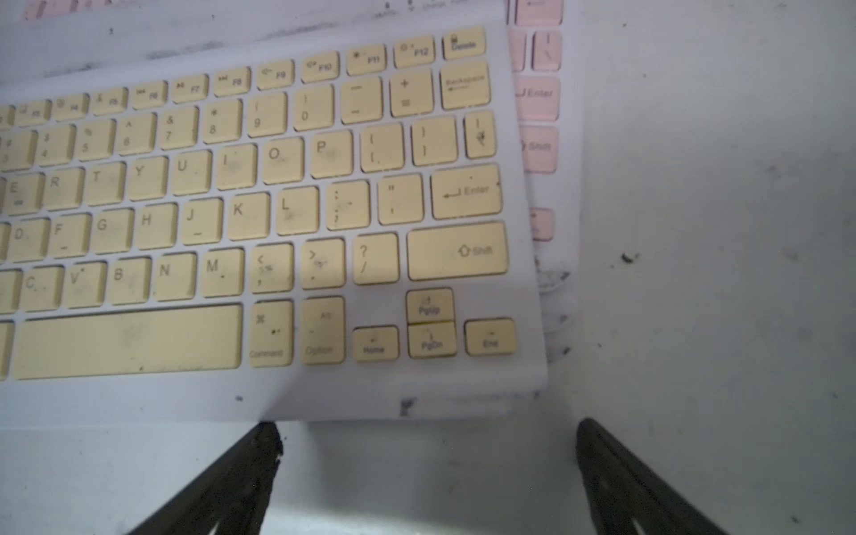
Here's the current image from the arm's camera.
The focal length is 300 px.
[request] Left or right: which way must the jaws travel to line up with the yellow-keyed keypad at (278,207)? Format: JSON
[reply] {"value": "left"}
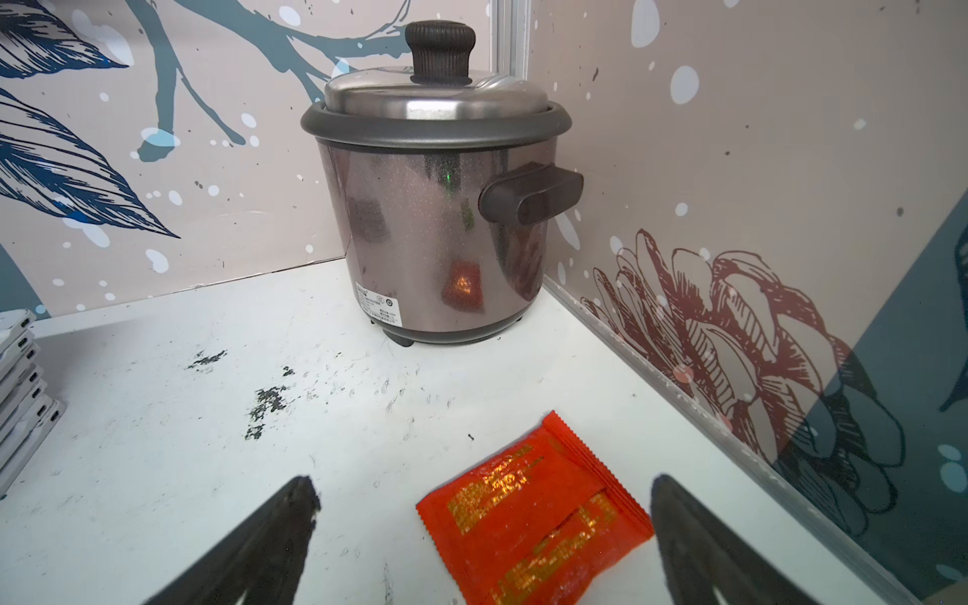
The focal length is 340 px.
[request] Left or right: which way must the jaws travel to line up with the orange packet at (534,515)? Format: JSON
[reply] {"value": "right"}
